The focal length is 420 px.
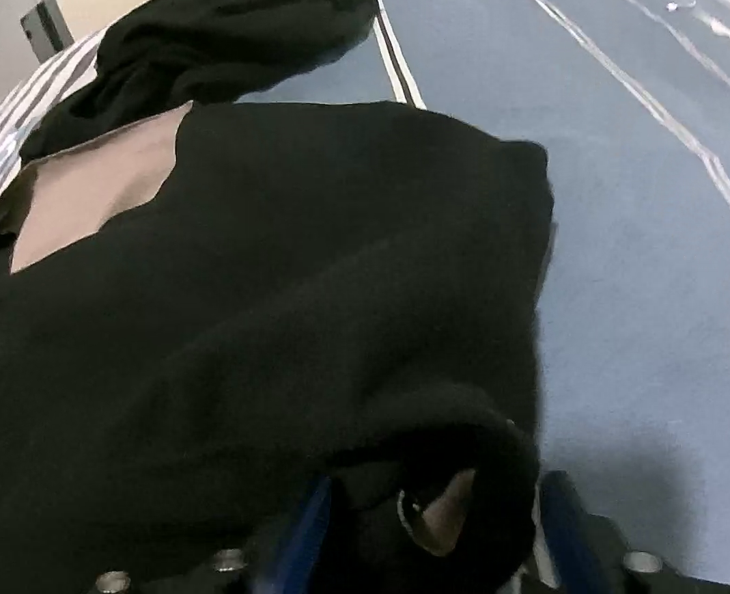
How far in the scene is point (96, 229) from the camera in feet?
0.822

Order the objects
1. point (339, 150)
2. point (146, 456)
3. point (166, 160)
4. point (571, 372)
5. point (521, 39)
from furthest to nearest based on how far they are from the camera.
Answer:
point (521, 39) > point (166, 160) > point (339, 150) > point (571, 372) > point (146, 456)

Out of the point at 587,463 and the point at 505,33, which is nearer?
the point at 587,463

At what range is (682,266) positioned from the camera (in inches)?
6.88

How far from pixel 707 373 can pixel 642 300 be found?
4.8 centimetres

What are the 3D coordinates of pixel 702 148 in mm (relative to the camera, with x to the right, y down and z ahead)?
(240, -127, 228)

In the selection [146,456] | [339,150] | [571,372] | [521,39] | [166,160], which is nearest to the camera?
[146,456]

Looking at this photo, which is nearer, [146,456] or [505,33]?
[146,456]

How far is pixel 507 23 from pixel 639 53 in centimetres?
13.7

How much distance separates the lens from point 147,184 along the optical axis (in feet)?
0.869

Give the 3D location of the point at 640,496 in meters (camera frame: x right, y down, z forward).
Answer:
(0.105, 0.074, 0.123)

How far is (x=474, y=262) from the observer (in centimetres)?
14.6

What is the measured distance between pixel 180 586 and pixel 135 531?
71 millimetres

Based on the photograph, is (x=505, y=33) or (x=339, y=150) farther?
(x=505, y=33)

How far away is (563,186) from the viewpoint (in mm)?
212

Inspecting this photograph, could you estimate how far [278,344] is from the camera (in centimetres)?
14.0

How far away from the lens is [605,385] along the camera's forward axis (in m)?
0.150

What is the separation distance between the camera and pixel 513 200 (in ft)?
0.562

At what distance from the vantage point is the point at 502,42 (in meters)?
0.320

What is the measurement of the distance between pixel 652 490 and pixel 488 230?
4.81 inches

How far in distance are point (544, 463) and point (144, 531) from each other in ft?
0.488

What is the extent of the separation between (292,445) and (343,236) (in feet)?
0.309

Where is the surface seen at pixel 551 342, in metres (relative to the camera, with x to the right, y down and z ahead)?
(0.078, 0.018, 0.164)
